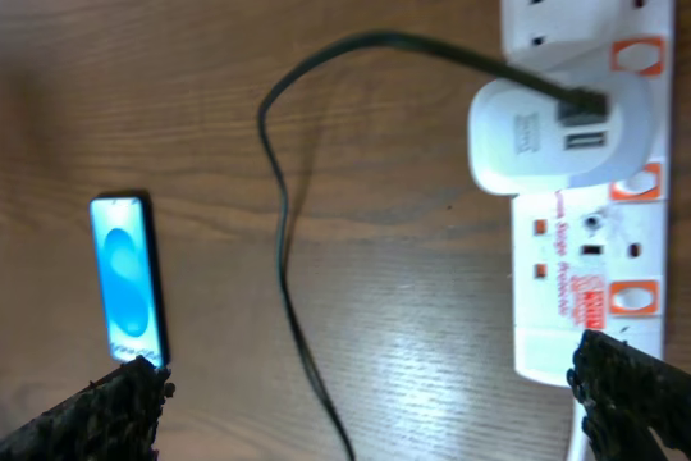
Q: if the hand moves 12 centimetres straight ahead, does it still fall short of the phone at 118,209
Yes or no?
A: Yes
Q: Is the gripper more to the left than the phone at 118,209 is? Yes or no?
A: No
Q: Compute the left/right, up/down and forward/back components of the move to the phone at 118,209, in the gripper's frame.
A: Left 20.5 centimetres, down 6.5 centimetres, forward 26.5 centimetres
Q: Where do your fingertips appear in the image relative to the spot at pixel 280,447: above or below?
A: Above
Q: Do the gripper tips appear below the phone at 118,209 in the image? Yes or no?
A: Yes
